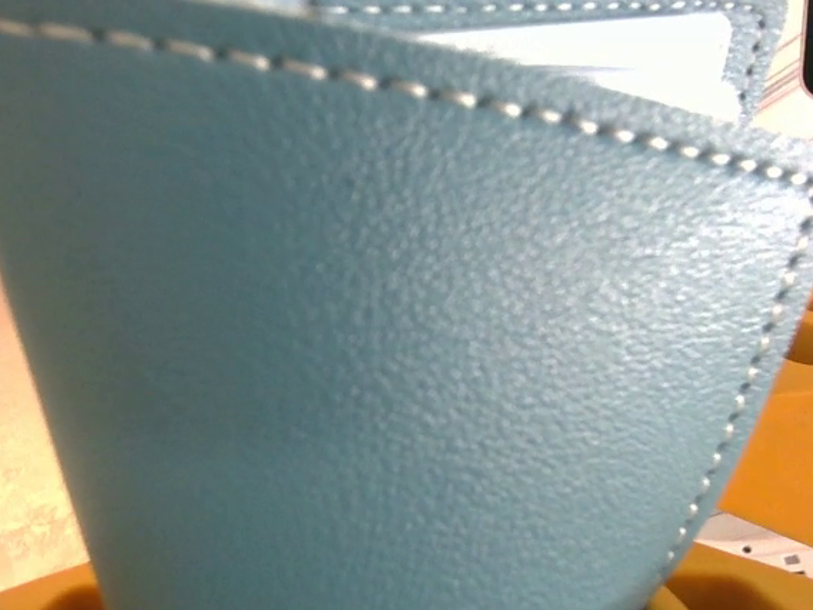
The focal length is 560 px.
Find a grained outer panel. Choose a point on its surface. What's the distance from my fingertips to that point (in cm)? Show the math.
Where the fingertips would meet: pixel (394, 542), depth ≈ 9.4 cm
Grained outer panel: pixel (396, 372), depth ≈ 4.4 cm
Forward = object depth − fingertip depth = 4.4 − 9.4 = -5.0 cm
Right of the fingertips ≈ 0.0 cm
Down from the fingertips ≈ -3.2 cm
Distance = √(forward² + right² + down²) = √((-5.0)² + 0.0² + (-3.2)²) = 5.9 cm
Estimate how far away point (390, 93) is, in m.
0.040
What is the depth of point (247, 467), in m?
0.046
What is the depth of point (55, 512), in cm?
26.8
